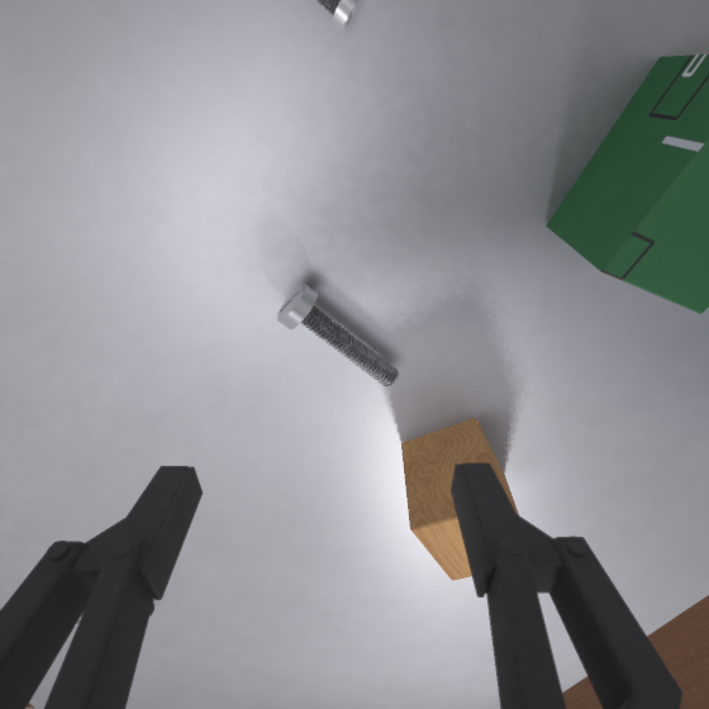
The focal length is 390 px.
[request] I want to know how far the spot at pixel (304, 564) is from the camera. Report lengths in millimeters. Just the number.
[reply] 366
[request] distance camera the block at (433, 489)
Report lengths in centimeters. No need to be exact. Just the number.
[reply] 23
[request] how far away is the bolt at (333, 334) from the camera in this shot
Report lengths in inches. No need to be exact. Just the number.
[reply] 8
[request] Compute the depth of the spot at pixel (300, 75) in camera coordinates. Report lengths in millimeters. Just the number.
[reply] 150
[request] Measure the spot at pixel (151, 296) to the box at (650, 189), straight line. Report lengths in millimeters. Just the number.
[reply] 219
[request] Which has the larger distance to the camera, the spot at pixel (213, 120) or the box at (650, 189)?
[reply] spot at pixel (213, 120)
